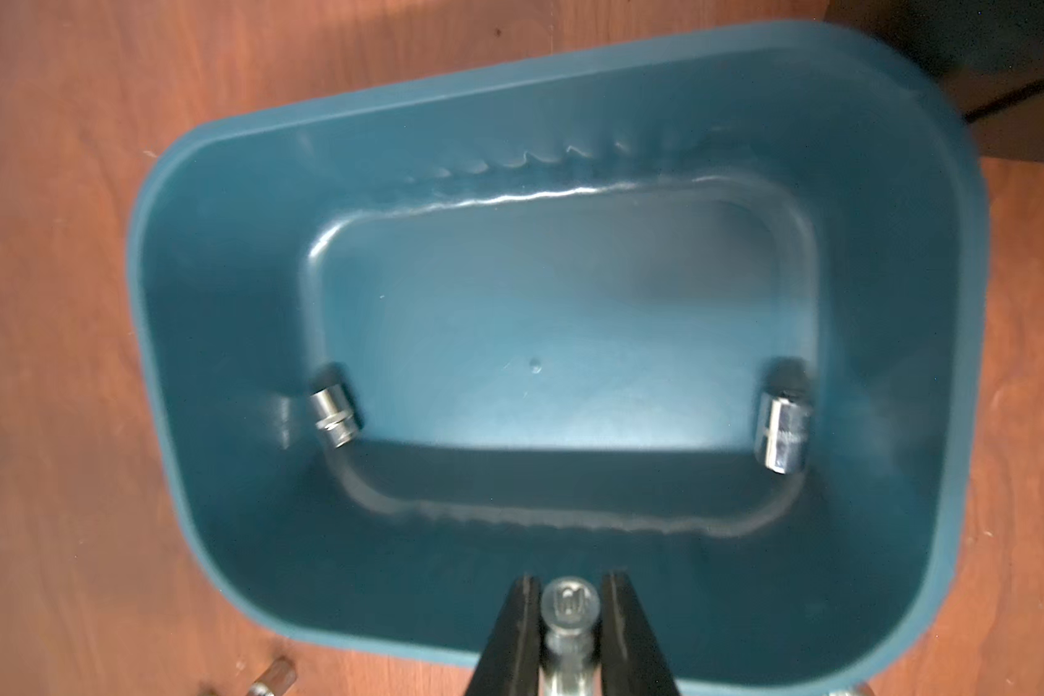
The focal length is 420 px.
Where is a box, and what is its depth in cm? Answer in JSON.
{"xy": [211, 360], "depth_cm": 16.3}
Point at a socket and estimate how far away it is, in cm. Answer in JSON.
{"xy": [571, 607], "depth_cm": 8.2}
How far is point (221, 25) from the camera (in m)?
0.18
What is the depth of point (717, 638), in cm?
13.5
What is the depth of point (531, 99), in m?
0.11
